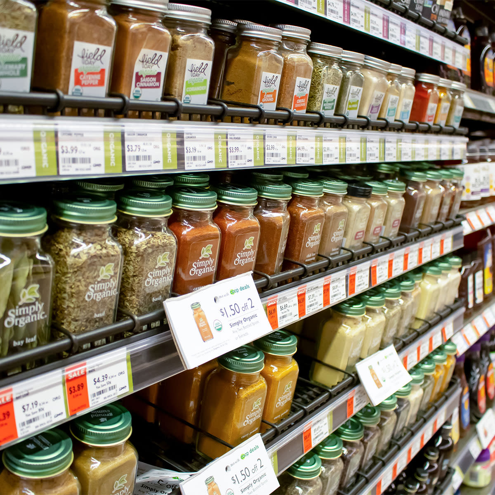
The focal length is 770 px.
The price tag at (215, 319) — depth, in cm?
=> about 77.7 cm
